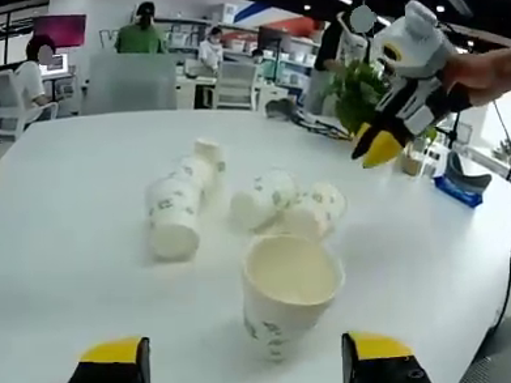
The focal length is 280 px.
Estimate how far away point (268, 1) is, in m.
4.191
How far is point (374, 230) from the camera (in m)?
0.419
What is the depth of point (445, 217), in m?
0.503
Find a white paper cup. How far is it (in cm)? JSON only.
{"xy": [318, 209], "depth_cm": 34.8}
